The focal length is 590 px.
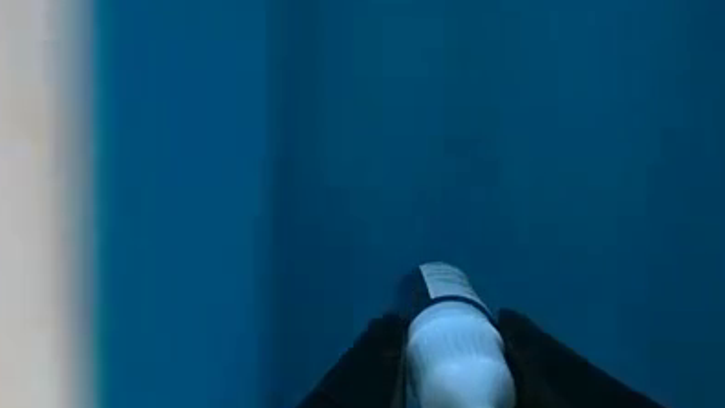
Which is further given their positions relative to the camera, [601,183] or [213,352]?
[213,352]

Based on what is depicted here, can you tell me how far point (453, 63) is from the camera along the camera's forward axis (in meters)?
0.150

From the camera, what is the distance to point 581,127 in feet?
0.482

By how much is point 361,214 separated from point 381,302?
0.025 m

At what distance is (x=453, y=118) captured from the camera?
152mm

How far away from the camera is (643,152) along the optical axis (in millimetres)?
145

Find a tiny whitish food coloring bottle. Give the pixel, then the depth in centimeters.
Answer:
[451,365], 8.1 centimeters

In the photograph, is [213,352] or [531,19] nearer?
[531,19]

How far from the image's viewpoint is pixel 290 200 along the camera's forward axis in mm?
161

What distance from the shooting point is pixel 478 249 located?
0.155 m

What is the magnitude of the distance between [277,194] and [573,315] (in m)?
0.085

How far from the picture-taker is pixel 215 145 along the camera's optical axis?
163 mm

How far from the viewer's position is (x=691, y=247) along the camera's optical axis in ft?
0.479

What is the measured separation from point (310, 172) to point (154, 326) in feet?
0.212

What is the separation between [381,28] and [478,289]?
2.85 inches

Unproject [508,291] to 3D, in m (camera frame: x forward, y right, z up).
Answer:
(0.155, 0.039, -0.023)

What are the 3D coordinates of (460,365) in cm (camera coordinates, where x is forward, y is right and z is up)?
(8.1, 1.4, -2.2)
